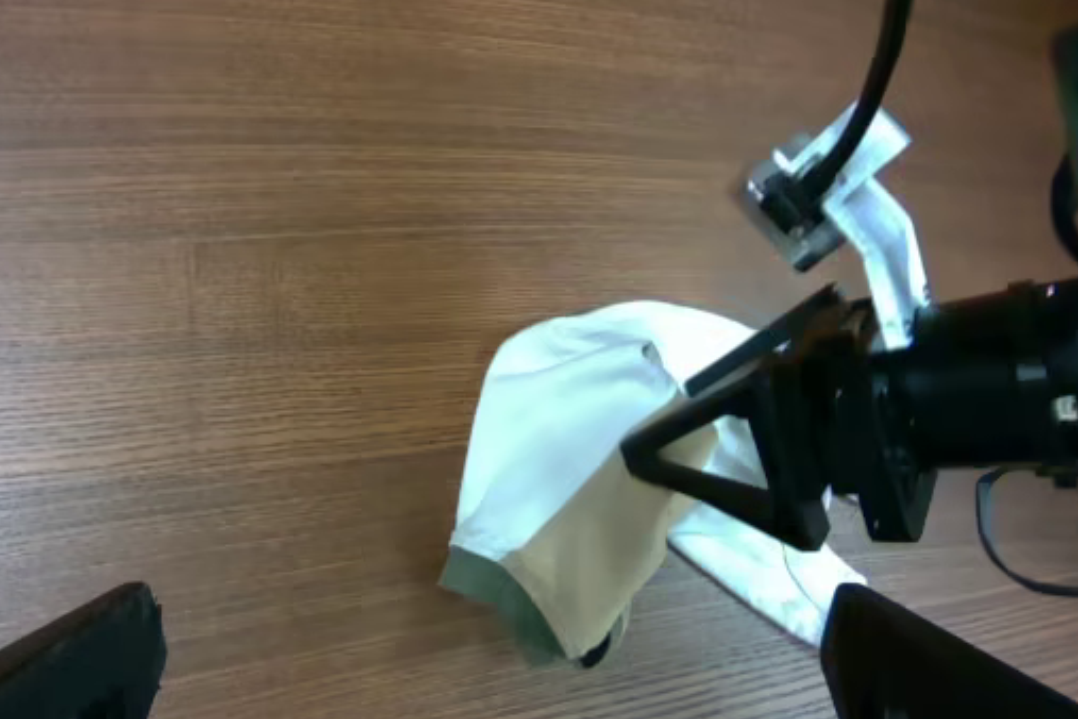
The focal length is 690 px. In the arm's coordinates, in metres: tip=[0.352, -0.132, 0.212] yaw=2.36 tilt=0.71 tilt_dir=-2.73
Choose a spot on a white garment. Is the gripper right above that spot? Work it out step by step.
White garment: at (562, 517)
Where the gripper would land: (337, 543)
Offset right in the image ≈ 0.093 m
Offset up in the image ≈ 0.012 m
Image right, in the arm's axes = (cos(yaw), sin(yaw)) = (cos(2.36), sin(2.36)) = (-0.710, 0.704)
Image up, in the arm's axes = (-sin(yaw), cos(yaw)) = (-0.704, -0.710)
Move = offset right * image right + offset up * image up = 0.093 * (-0.710, 0.704) + 0.012 * (-0.704, -0.710) = (-0.074, 0.057) m
Goal = tip + move = (0.352, -0.132) + (-0.074, 0.057) = (0.278, -0.075) m
Length of the move = sqrt((-0.074)^2 + 0.057^2) = 0.093 m
Lined up (within 0.02 m)? 0.093 >= 0.02, so no
